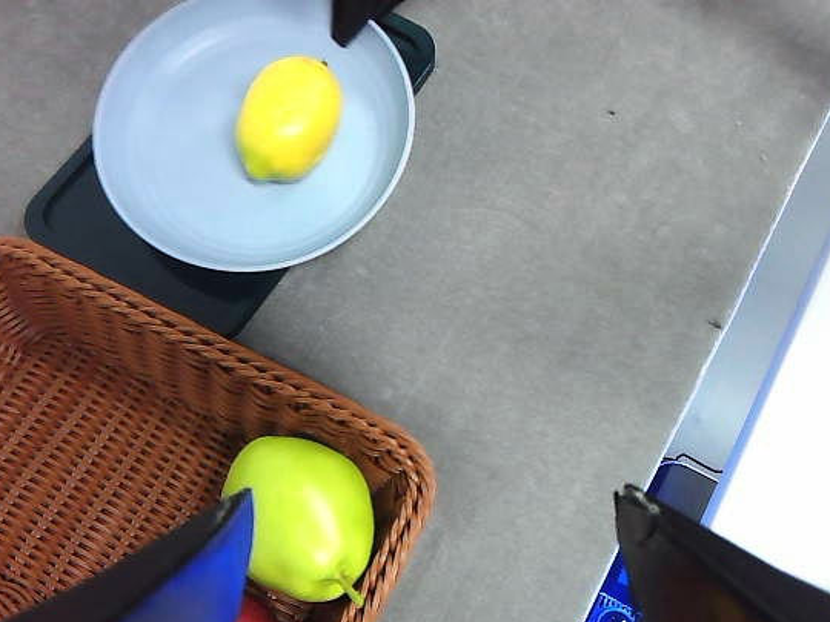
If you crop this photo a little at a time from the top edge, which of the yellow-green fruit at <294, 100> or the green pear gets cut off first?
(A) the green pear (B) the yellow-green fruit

(B)

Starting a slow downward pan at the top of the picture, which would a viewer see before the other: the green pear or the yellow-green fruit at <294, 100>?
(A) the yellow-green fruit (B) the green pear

(A)

